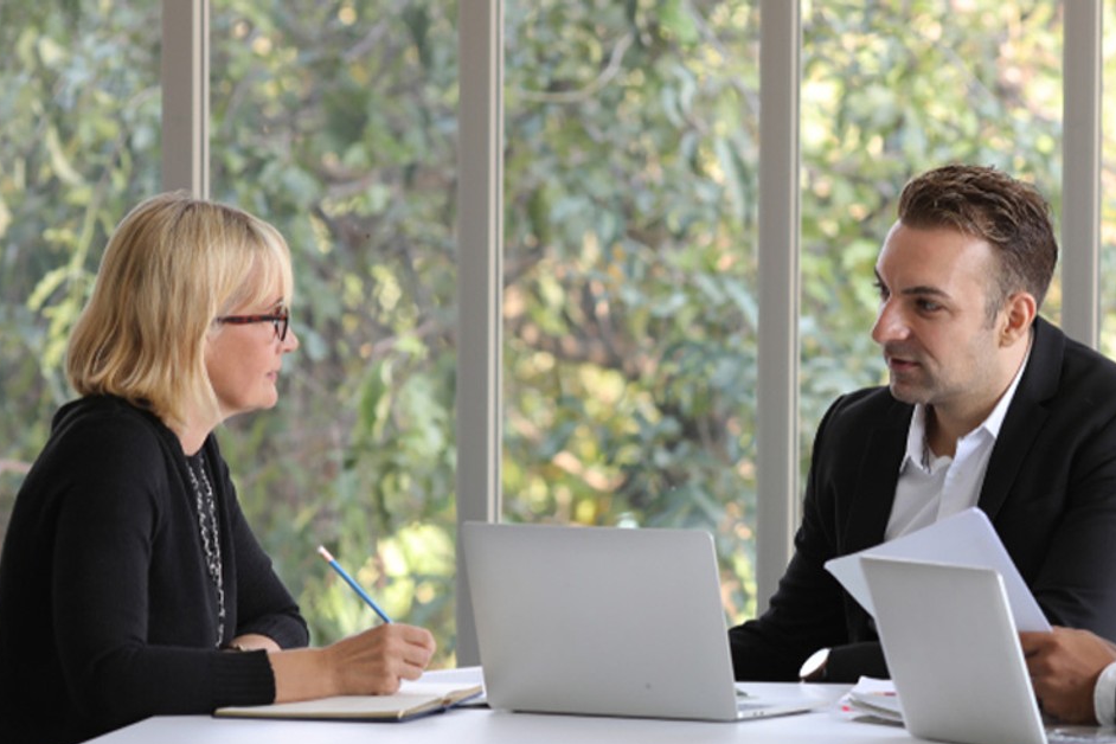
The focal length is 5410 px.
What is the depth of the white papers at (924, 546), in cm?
536.5
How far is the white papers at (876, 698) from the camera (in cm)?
549.1
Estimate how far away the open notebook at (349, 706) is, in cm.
548.2
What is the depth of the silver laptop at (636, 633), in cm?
543.5
